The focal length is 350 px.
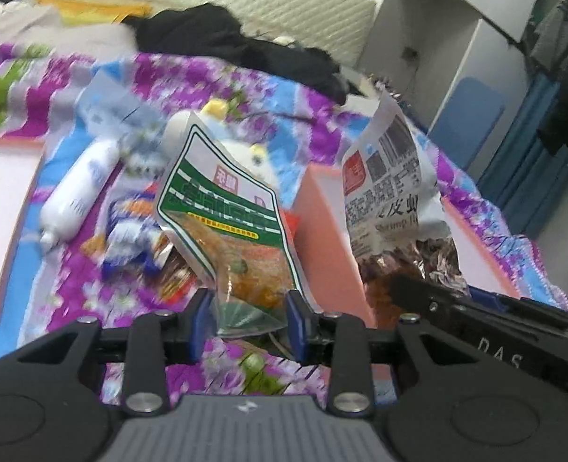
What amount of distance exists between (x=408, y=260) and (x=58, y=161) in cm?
55.9

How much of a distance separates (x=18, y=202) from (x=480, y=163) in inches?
104.09

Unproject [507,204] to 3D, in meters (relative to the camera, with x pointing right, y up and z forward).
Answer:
(1.612, 0.168, 2.140)

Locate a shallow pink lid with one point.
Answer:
(15, 212)

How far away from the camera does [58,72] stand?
0.585 meters

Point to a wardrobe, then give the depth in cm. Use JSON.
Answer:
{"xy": [461, 15], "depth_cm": 162.5}

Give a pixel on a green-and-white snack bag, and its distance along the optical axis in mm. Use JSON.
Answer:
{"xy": [231, 222], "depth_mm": 201}

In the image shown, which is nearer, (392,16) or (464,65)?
(464,65)

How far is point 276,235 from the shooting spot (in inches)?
8.65

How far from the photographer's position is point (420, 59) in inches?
79.11

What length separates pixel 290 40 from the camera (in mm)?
1494

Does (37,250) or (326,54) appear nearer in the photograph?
(37,250)

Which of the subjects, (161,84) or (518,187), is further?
(518,187)

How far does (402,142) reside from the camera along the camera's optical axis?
0.642ft

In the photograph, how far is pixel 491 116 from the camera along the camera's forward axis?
5.116ft

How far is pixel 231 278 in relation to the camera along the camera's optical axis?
16.0 centimetres

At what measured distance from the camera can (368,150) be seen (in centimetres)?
23.1

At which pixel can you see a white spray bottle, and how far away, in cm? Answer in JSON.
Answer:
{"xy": [81, 198], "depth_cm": 40.4}

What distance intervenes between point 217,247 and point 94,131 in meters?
0.441

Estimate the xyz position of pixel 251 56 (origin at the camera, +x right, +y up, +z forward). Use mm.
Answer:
(-83, 479, 879)

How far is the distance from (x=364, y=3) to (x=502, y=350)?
87.23 inches
